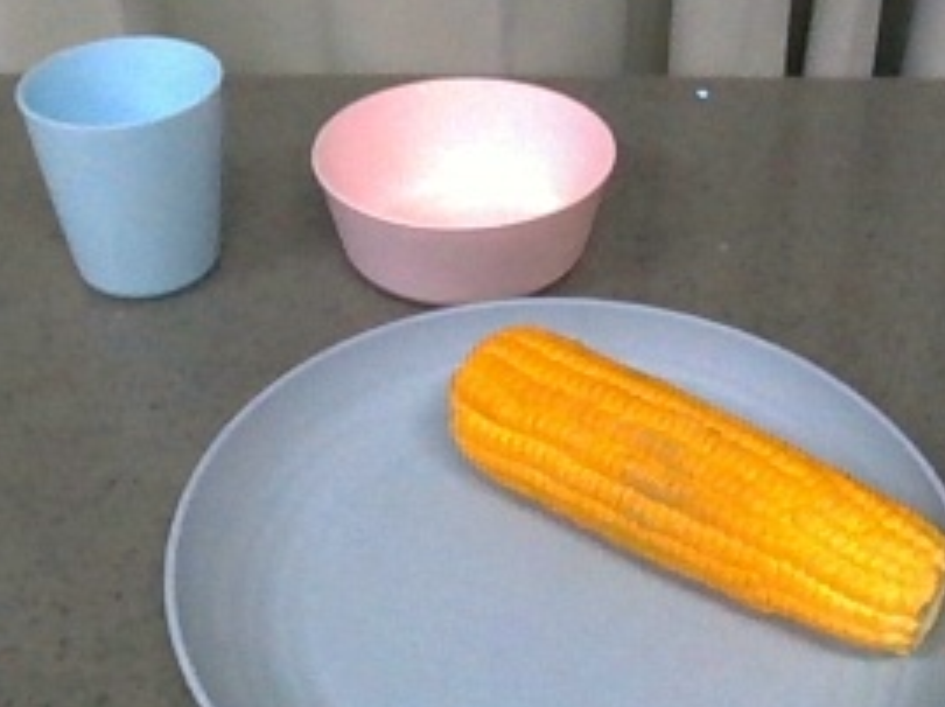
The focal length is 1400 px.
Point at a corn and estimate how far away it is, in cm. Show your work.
Location: (596, 442)
Edges: (457, 371), (936, 610)
Apparent size = sqrt((936 - 457)^2 + (610 - 371)^2) = 535 px
Physical size ≈ 15.4 cm
Depth = focal length * physical size / apparent size = 1400 * 15.4 / 535 = 40.3 cm
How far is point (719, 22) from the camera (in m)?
0.696
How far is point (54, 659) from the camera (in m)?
0.397
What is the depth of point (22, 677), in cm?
39.1
